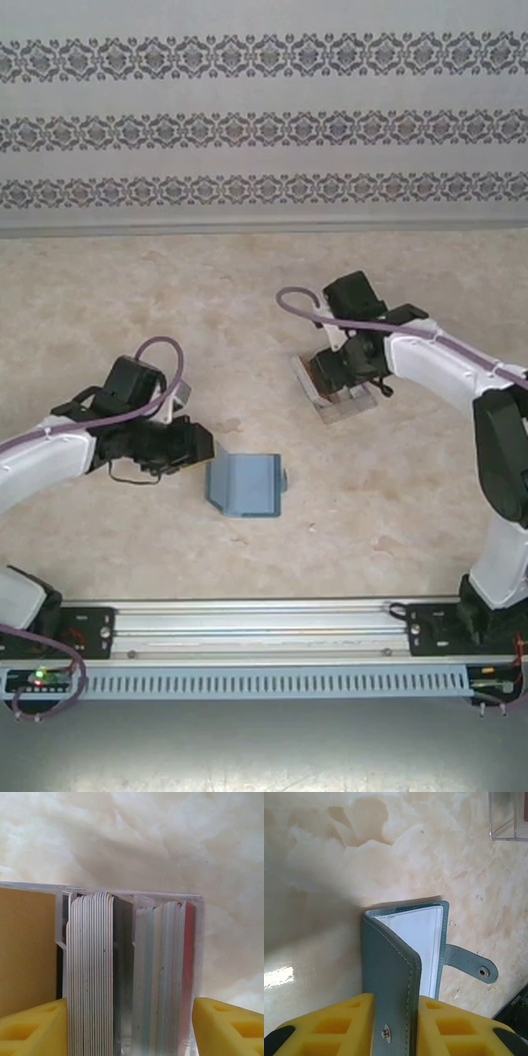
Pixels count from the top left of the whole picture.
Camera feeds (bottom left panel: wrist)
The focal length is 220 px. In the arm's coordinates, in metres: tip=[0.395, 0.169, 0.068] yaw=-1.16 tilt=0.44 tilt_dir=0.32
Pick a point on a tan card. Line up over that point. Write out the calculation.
Tan card: pixel (10, 957)
Spot straight below the gripper: (135, 1008)
Offset right in the picture ≈ -0.046 m
Offset up in the picture ≈ 0.024 m
Picture right, in the arm's axes = (cos(yaw), sin(yaw)) = (cos(-1.16), sin(-1.16)) = (0.399, -0.917)
Picture up, in the arm's axes = (-sin(yaw), cos(yaw)) = (0.917, 0.399)
Move = offset right × picture right + offset up × picture up = -0.046 × (0.399, -0.917) + 0.024 × (0.917, 0.399) = (0.004, 0.052) m
Target = tip + move = (0.395, 0.169) + (0.004, 0.052) = (0.399, 0.221) m
Distance to move = √(0.004² + 0.052²) = 0.052 m
Already lined up (within 0.02 m)? 0.052 ≥ 0.02, so no
